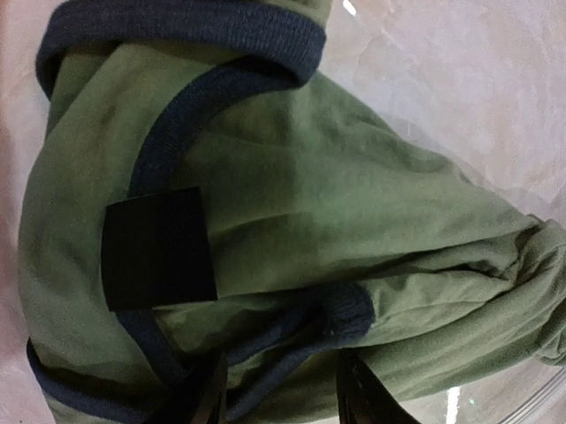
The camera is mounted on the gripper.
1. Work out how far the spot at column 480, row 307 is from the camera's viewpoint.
About 115 millimetres from the camera.
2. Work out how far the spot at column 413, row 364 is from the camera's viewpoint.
About 120 millimetres from the camera.
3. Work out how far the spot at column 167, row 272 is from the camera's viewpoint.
About 94 millimetres from the camera.
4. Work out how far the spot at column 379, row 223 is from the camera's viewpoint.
About 103 millimetres from the camera.
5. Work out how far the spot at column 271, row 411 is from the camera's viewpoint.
About 136 millimetres from the camera.
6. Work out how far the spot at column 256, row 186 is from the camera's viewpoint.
About 96 millimetres from the camera.
